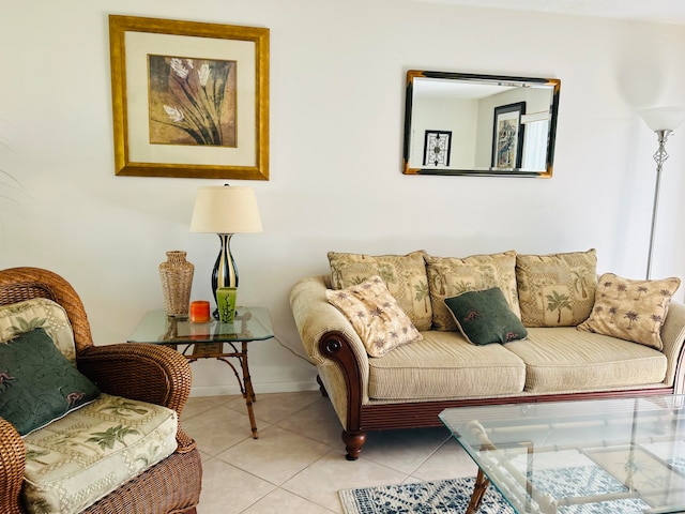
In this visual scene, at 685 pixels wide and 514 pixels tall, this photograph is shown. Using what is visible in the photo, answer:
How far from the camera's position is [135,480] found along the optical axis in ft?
5.06

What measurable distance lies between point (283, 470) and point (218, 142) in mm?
1764

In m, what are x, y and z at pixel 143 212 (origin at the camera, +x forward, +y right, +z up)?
(2.83, -1.11, 0.25)

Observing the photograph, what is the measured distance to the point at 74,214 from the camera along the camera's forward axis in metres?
2.76

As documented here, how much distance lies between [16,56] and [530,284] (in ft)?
9.96

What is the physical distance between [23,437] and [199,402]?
144 cm

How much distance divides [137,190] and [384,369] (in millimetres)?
1686

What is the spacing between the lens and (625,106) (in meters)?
3.31

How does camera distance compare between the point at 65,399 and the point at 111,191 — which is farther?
the point at 111,191

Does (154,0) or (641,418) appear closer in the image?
(641,418)

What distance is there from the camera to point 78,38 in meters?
2.64

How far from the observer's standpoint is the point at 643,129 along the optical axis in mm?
3348

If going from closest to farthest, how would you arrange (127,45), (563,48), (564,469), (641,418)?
(564,469)
(641,418)
(127,45)
(563,48)

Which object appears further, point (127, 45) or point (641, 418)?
point (127, 45)

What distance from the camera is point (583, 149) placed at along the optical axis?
330cm

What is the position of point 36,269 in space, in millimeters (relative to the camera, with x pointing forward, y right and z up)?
(2004, -1214, -49)

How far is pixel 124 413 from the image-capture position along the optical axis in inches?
66.1

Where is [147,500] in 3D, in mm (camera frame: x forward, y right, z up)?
(1553, -601, -750)

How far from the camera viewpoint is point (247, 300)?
9.90ft

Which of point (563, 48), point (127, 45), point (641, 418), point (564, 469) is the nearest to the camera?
point (564, 469)

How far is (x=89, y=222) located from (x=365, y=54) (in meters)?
1.83

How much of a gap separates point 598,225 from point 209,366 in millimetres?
2684

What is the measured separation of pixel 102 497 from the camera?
145cm
